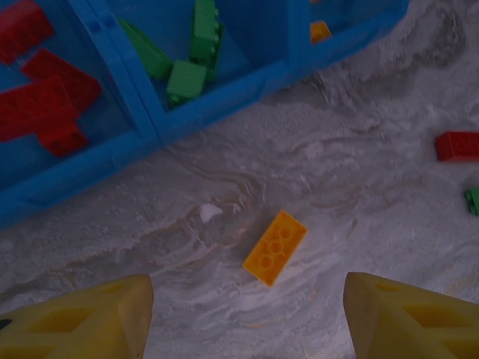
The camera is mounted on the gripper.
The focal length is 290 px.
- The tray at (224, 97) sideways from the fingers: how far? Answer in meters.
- left 0.020 m
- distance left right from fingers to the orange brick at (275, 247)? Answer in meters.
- right 0.027 m
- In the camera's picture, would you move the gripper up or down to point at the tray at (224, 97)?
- up
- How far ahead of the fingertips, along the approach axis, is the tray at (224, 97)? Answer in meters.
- around 0.201 m
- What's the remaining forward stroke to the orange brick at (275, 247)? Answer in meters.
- around 0.148 m
